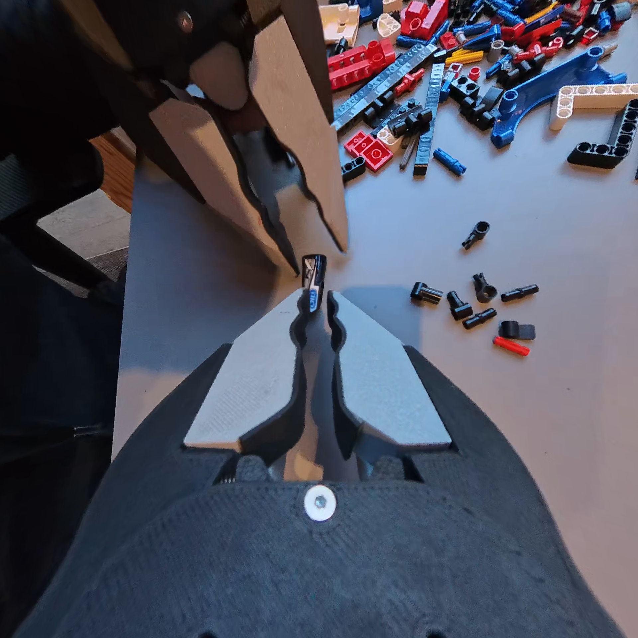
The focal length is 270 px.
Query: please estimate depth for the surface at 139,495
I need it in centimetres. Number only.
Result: 5.4
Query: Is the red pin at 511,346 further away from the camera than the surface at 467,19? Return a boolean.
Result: False
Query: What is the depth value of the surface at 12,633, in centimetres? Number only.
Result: 15.9
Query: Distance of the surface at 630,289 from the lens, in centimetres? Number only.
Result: 13.1
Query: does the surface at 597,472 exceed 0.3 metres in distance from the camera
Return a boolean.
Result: False
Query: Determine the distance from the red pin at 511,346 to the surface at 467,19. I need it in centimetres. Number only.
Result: 24.2
